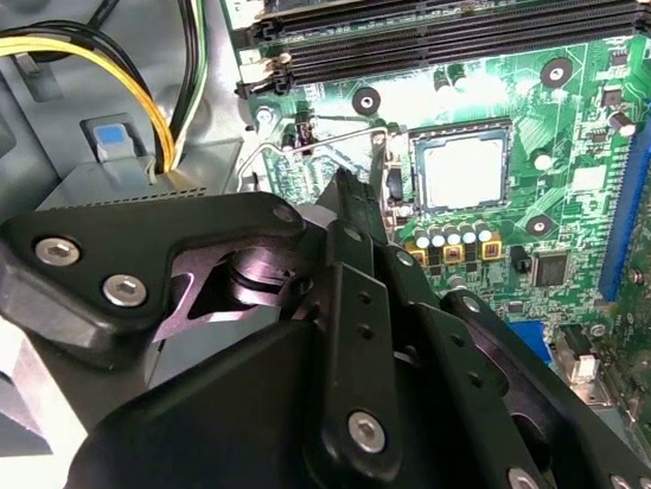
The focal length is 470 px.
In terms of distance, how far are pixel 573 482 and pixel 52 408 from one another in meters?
0.087

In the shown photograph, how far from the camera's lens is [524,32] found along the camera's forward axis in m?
0.172

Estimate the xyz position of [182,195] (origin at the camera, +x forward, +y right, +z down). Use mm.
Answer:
(185, -57, -20)

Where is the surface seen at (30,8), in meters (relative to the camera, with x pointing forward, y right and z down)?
(0.185, -0.121, -0.097)

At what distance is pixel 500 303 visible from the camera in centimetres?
26.3

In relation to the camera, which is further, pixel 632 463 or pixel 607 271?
pixel 607 271

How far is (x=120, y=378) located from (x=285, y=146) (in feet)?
0.470

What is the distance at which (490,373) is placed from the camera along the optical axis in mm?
90

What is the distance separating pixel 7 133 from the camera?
0.667ft

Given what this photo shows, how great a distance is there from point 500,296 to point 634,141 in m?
0.101

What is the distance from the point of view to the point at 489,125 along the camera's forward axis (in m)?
0.196

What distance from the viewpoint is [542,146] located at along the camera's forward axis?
20.5 cm

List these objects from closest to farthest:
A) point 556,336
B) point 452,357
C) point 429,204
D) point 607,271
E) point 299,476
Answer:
point 299,476 → point 452,357 → point 429,204 → point 607,271 → point 556,336

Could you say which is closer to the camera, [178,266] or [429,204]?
[178,266]

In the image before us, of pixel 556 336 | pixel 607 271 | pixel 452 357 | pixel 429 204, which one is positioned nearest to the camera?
pixel 452 357

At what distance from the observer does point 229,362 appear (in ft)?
0.239

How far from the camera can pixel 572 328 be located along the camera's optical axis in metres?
0.269

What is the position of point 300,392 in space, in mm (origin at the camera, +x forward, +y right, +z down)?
(74, -4, 23)

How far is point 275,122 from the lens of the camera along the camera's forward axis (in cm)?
20.2

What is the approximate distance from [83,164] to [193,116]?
6.5 centimetres

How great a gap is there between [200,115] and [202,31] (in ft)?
0.141

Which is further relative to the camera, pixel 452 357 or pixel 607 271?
pixel 607 271

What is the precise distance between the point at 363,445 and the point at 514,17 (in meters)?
0.167
